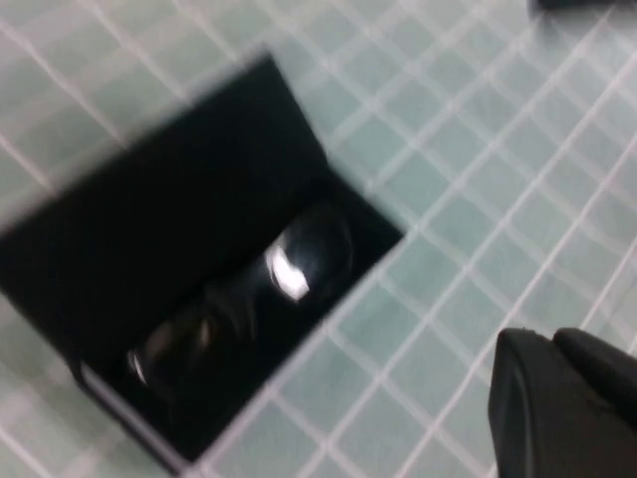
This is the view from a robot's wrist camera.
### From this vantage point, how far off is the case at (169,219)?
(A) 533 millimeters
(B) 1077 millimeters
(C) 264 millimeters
(C)

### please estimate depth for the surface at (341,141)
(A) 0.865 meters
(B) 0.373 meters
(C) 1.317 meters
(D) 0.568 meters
(B)

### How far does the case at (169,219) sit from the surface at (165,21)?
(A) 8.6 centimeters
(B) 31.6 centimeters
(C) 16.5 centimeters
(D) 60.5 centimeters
(C)

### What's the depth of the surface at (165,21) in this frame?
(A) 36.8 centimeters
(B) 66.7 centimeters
(A)

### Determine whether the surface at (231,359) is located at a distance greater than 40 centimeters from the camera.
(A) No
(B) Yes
(A)

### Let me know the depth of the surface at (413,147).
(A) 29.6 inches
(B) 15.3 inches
(B)

